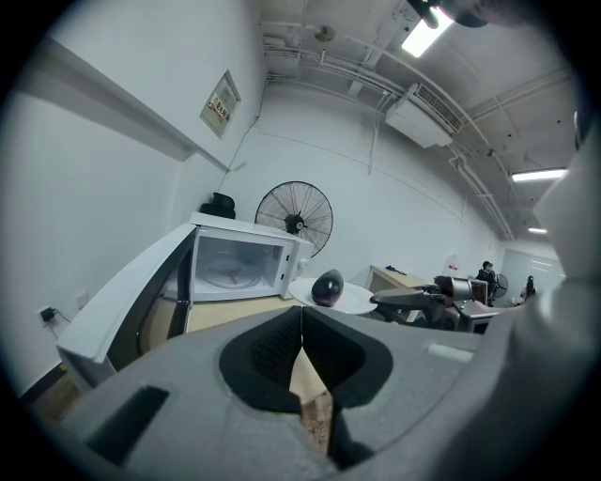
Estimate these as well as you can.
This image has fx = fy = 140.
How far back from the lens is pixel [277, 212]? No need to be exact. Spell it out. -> One hundred twenty-eight centimetres.
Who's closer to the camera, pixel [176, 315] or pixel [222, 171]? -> Pixel [176, 315].
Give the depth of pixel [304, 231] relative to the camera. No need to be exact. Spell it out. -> One hundred forty-two centimetres.
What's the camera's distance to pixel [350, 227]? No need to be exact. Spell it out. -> One hundred ninety-three centimetres.
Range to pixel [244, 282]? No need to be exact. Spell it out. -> Fifty-two centimetres.
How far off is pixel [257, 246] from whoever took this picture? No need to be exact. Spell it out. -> Sixty-six centimetres.
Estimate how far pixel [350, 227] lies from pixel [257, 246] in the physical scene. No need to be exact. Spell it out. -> One hundred fifty-eight centimetres.
